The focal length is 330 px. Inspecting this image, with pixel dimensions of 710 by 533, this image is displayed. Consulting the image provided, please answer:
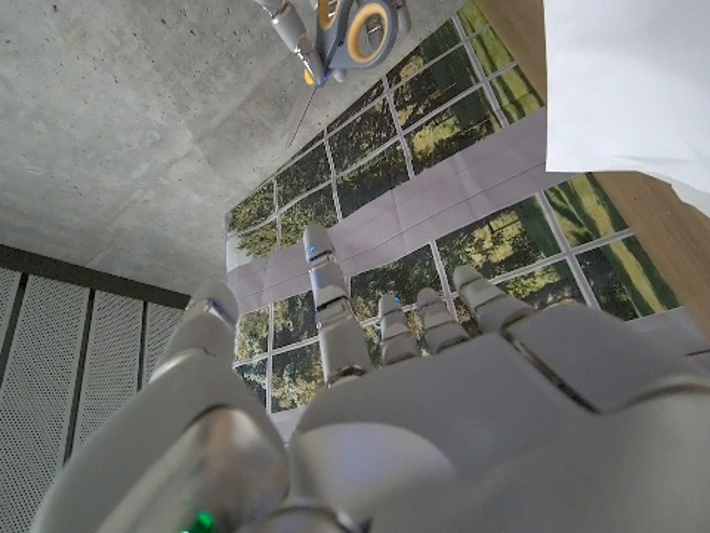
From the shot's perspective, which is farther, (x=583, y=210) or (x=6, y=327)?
(x=6, y=327)

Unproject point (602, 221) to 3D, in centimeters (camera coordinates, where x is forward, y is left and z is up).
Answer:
(51.8, -38.9, 6.5)

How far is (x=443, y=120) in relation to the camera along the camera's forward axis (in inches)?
28.89

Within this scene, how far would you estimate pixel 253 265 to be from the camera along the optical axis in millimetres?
885

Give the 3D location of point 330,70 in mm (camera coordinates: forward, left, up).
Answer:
(318, 23, 171)

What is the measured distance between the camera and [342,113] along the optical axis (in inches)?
36.26

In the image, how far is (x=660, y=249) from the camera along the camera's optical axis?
0.43 meters

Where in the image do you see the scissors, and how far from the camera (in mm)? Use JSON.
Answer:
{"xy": [336, 31], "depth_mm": 297}

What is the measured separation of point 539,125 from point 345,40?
478 millimetres

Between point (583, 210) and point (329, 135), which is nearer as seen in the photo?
point (583, 210)

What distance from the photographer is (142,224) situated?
117.4 centimetres

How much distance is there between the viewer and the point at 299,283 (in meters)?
0.78

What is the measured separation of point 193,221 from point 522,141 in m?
1.09

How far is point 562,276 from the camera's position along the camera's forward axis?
52.0cm

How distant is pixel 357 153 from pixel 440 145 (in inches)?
8.66

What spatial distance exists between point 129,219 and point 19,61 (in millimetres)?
498

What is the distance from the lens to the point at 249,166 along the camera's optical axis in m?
1.07
